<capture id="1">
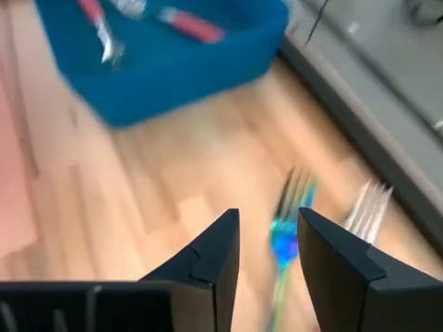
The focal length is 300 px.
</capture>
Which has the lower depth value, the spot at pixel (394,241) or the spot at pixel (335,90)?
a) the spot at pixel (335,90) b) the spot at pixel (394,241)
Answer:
b)
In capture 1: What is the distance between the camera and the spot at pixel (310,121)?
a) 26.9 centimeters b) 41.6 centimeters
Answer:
a)
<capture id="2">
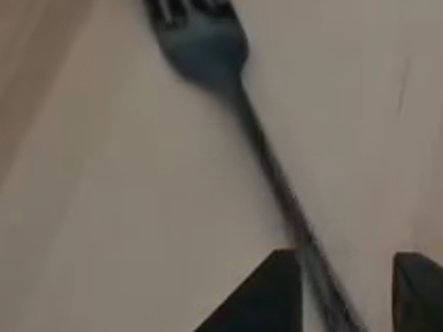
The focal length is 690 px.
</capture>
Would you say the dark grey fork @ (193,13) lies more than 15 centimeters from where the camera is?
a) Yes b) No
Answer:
a)
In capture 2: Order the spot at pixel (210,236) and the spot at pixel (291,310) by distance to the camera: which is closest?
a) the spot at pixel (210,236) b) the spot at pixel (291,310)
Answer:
b)
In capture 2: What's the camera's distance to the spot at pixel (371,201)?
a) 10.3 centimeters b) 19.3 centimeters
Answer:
b)
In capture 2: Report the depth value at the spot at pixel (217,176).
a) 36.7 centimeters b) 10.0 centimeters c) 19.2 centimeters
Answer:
c)
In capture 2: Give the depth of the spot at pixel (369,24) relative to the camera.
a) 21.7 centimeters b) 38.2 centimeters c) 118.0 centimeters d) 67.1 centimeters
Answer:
a)
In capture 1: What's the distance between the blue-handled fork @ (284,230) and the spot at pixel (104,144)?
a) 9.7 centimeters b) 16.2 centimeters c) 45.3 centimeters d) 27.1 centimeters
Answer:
b)
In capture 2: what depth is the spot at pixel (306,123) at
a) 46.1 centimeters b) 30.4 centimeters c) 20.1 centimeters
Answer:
c)
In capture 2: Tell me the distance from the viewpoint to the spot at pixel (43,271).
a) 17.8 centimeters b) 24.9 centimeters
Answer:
a)
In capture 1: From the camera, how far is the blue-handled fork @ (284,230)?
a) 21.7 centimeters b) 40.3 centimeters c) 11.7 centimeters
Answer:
a)
